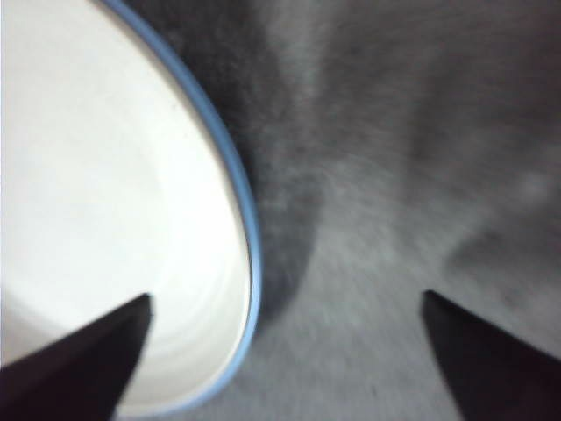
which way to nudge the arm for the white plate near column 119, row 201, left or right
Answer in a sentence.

The side of the gripper that the white plate near column 119, row 201 is on is the left.

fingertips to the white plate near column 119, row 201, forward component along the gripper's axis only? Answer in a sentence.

Moving straight along its axis, the tool tip reaches the level of the white plate near column 119, row 201 after 7.2 centimeters.

